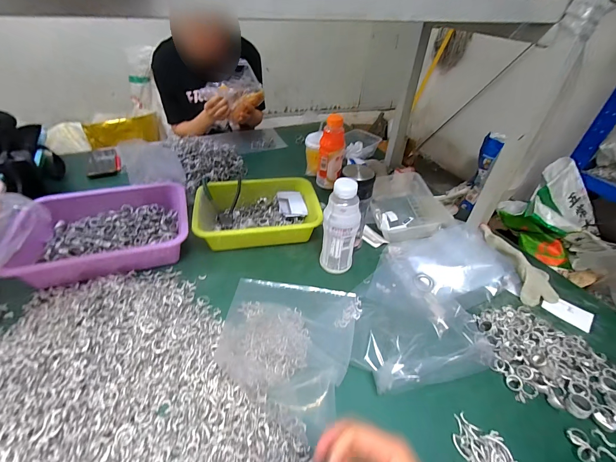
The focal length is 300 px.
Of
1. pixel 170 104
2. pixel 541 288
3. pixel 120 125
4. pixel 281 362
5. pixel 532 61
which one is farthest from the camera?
pixel 532 61

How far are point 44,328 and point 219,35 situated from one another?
33.26 inches

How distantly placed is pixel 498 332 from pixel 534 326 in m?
0.07

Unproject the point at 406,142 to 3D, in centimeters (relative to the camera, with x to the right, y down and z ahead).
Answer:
(75.3, -68.1, 231.1)

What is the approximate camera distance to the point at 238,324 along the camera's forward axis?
1.654 feet

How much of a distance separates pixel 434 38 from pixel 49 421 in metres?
2.70

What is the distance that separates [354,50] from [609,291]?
6.217 ft

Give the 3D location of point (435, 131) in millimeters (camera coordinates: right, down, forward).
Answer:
(1095, -854, 2596)

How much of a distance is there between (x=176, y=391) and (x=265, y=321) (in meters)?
0.16

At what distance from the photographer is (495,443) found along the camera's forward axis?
1.257ft

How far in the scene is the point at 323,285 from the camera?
0.59m

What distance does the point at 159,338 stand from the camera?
45.3 centimetres

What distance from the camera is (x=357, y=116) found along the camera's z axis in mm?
2299

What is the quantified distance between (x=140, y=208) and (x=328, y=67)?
5.717 ft

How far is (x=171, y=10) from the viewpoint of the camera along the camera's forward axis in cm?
74.1

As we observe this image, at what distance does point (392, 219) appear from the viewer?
742 millimetres

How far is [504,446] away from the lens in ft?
1.25

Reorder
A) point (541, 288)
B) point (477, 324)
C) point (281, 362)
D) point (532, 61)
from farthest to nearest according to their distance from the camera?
1. point (532, 61)
2. point (541, 288)
3. point (477, 324)
4. point (281, 362)

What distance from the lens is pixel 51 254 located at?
1.851ft

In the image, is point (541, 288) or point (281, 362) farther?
point (541, 288)

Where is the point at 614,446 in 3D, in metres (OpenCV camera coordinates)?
(0.397, 0.280, 0.391)

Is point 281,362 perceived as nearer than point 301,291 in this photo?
Yes

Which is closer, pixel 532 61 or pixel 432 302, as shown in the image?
pixel 432 302
